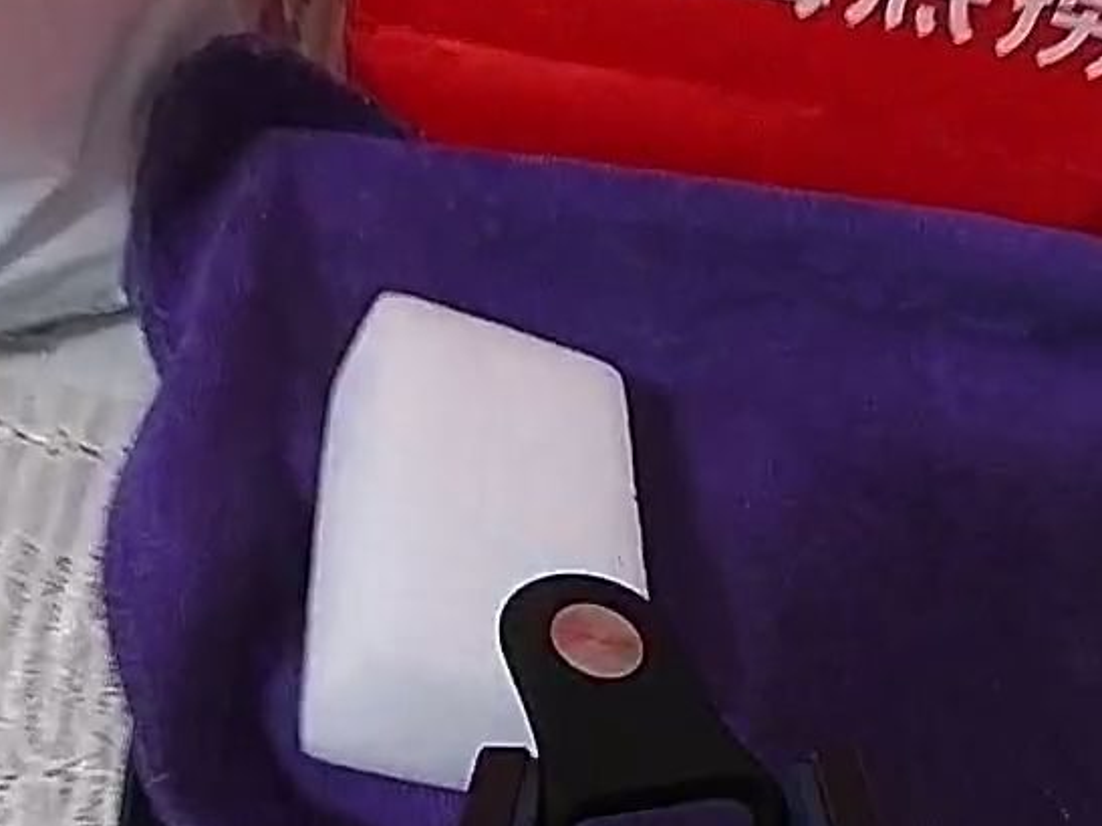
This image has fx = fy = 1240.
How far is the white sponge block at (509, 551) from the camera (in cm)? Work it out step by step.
Real size ~ 5.5 cm
Endpoints: (313, 532), (642, 565)
Size in pixels = sqrt((642 - 313)**2 + (565 - 532)**2) = 331 px
Depth = focal length * real size / size in pixels = 1240 * 5.5 / 331 = 20.6 cm
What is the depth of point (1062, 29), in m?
0.238
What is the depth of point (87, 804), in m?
0.196
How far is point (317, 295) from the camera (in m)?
0.234
